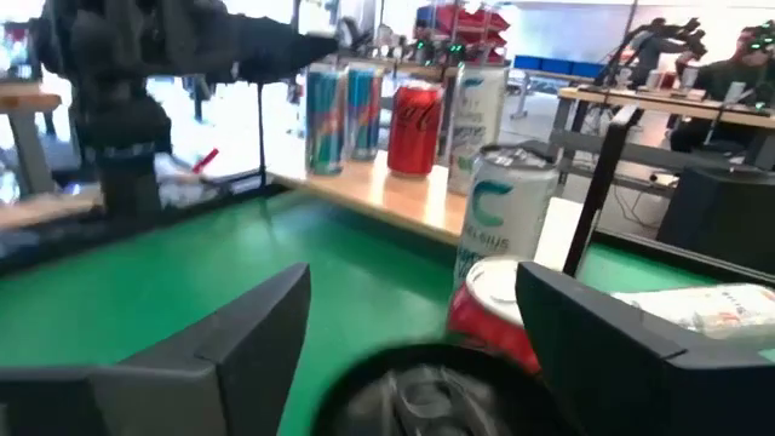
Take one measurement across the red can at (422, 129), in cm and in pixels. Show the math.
Physical size ~ 6.3 cm
Opposite edges: (392, 126), (439, 131)
Apparent size = sqrt((439 - 392)**2 + (131 - 126)**2) = 47 px
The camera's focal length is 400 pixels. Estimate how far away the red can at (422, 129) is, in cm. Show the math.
Depth = focal length * physical size / apparent size = 400 * 6.3 / 47 = 53.6 cm
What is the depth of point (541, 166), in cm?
26.1
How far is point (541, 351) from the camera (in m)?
0.09
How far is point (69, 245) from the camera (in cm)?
38.9
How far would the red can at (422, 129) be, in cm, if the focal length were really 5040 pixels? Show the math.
Depth = focal length * physical size / apparent size = 5040 * 6.3 / 47 = 675.6 cm
